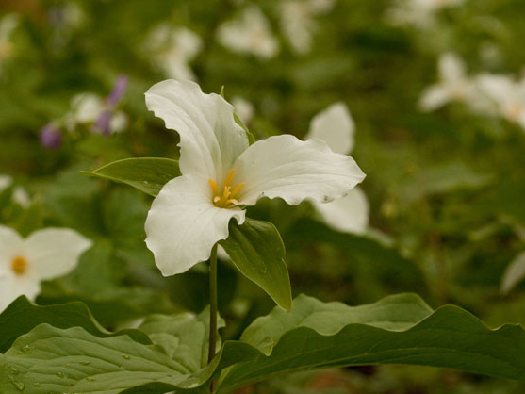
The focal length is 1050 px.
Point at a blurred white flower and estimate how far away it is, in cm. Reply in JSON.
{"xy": [341, 143], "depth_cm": 55.3}
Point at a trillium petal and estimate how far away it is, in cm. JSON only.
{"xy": [294, 171], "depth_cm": 38.9}
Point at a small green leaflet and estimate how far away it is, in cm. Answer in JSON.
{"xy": [140, 172], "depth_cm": 38.5}
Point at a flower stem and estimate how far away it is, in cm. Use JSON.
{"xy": [213, 303], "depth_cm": 38.7}
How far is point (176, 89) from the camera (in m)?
0.387
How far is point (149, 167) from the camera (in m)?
0.386
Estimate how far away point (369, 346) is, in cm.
38.5
